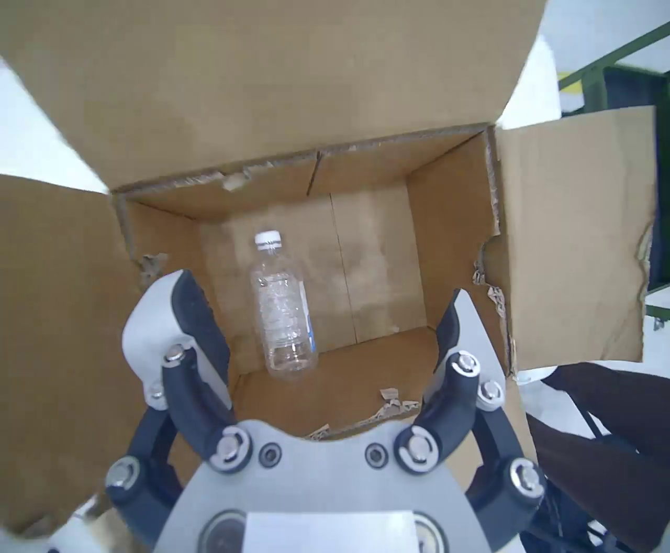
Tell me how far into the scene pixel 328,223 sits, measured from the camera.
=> 34.5 centimeters.
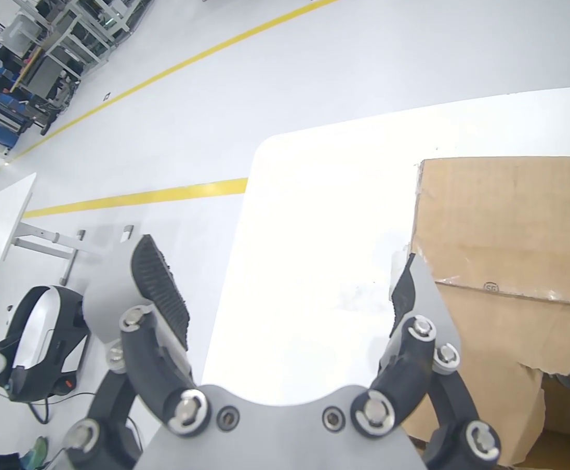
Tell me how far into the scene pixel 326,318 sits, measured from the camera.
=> 38.2 centimeters.
